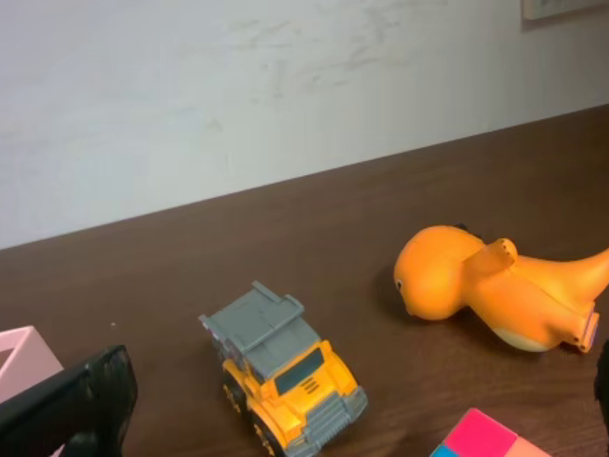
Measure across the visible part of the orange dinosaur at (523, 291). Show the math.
Physical span ~ 12.7 cm
Edge pixels: (396, 279), (593, 299)
Span in the image = sqrt((593 - 396)**2 + (299 - 279)**2) = 198 px
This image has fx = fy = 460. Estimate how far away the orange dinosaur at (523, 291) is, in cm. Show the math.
Depth = focal length * physical span / span in the image = 460 * 12.7 / 198 = 29.5 cm
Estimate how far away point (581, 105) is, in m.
0.677
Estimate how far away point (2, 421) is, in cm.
6.3
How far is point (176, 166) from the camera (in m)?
0.608
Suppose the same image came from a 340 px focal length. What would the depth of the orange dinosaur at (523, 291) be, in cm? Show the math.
Depth = focal length * physical span / span in the image = 340 * 12.7 / 198 = 21.8 cm
